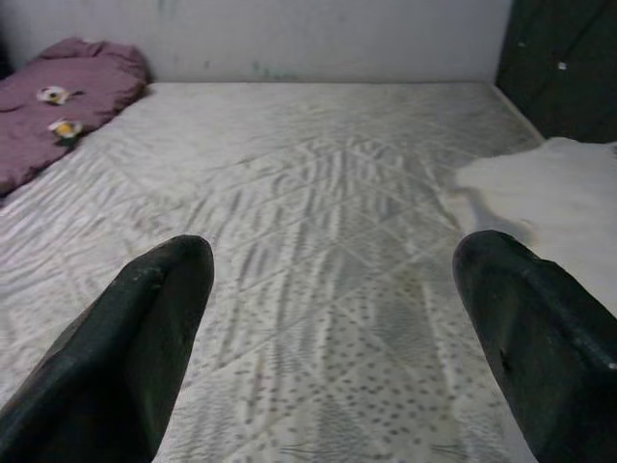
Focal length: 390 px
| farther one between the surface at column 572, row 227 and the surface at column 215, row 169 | surface at column 215, row 169 |
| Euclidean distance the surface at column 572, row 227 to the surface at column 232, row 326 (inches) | 17.5 |
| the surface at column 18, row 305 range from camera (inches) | 23.6 |
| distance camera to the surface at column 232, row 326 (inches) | 21.6 |
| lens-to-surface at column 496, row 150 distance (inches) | 37.1 |
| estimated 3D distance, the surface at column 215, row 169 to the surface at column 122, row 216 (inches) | 9.3 |
